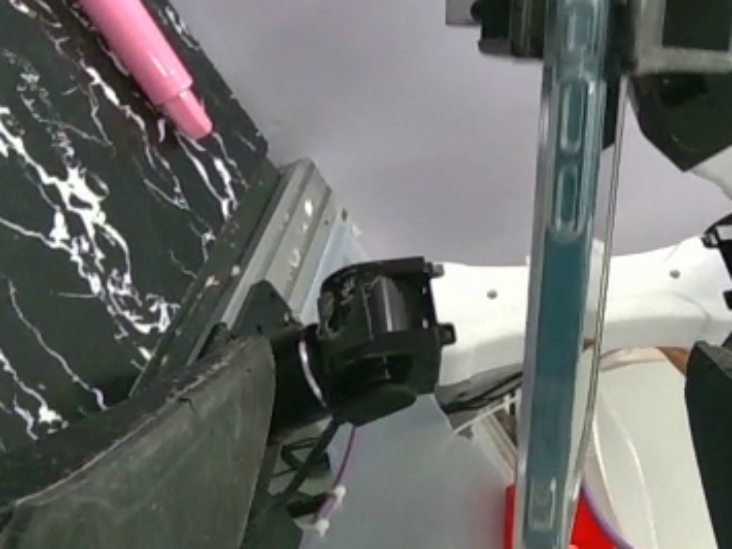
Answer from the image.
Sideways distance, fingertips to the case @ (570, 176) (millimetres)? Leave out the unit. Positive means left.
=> -16
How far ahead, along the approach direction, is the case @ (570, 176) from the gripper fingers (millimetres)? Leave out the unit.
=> 18
